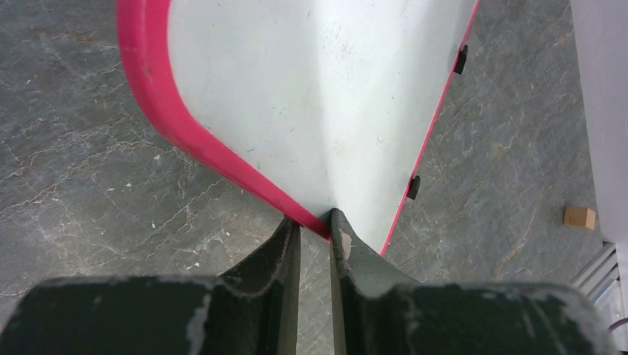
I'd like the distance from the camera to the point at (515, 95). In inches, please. 17.1in
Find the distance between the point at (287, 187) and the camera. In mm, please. 112mm
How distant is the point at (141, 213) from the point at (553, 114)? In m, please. 0.564m
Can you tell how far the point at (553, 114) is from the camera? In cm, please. 48.6cm
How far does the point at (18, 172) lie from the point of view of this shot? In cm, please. 18.9cm
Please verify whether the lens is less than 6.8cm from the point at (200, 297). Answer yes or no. yes
